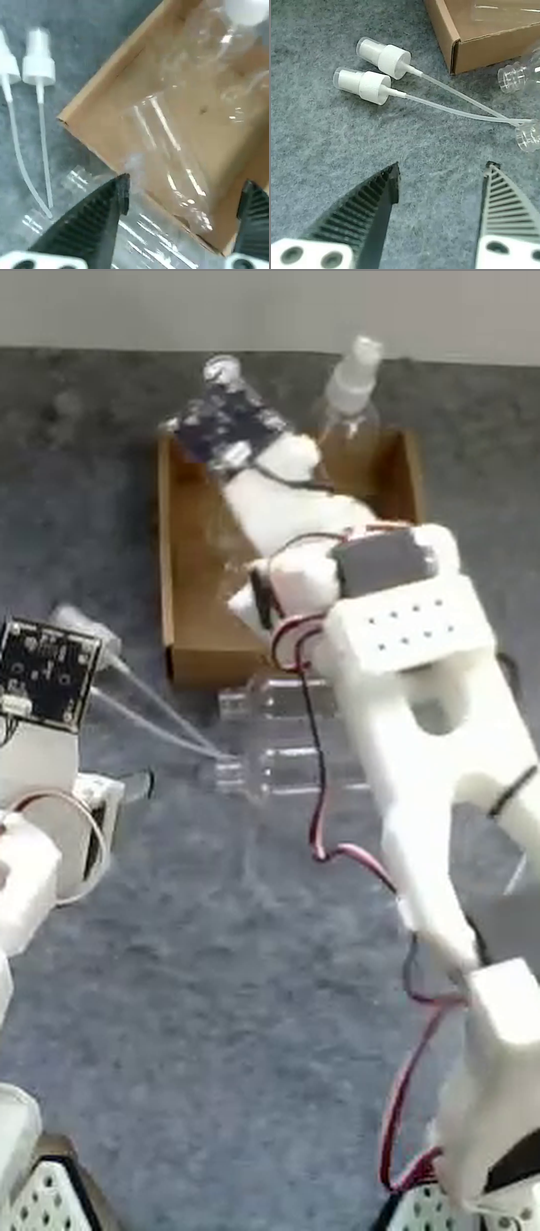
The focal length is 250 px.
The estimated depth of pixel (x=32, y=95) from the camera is 20.7 centimetres.
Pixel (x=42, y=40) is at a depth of 19.7 centimetres.
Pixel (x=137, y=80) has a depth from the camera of 22.1 centimetres.
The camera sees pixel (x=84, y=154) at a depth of 20.8 centimetres.
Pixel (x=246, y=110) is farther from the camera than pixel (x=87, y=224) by 14.0 centimetres.
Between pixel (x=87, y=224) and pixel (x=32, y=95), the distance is 14.4 centimetres.
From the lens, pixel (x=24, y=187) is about 19.8 centimetres away.
